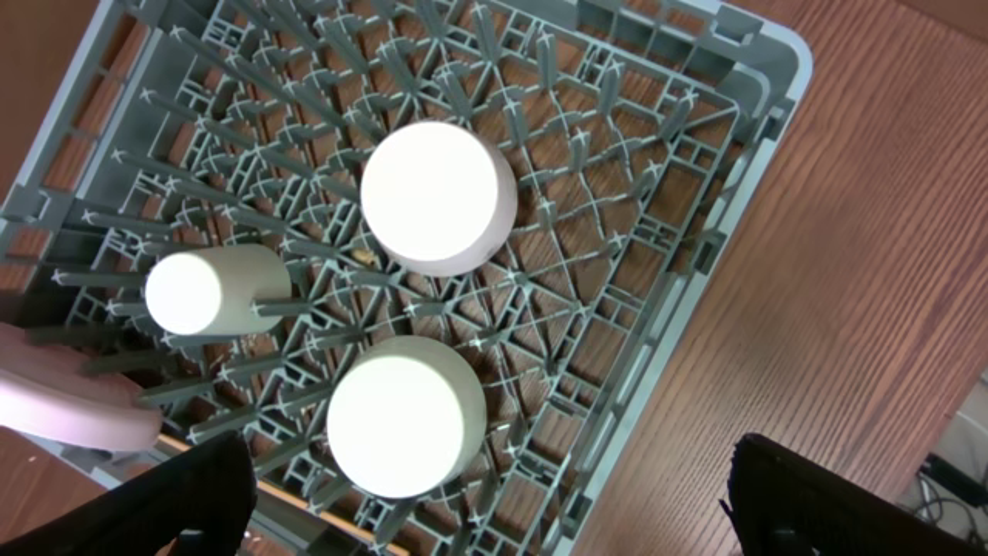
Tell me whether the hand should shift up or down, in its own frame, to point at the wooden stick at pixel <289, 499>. down
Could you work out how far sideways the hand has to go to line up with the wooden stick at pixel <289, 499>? left by 16.9 cm
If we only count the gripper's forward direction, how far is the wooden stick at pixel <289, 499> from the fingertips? about 22.8 cm
